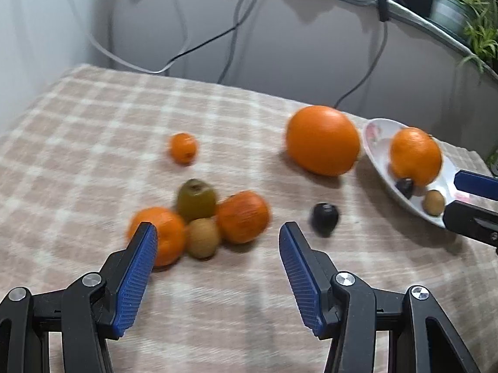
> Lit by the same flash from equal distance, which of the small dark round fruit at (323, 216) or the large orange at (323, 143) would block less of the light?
The small dark round fruit.
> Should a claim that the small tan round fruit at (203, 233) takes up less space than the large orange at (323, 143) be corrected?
No.
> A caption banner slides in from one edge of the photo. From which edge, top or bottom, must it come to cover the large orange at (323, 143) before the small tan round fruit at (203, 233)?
Top.
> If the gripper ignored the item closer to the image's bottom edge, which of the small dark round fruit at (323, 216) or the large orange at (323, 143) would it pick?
The large orange.
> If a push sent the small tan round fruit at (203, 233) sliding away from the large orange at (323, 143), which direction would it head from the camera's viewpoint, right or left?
Left.
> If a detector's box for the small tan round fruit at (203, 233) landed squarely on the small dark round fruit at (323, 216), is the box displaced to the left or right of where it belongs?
Right.
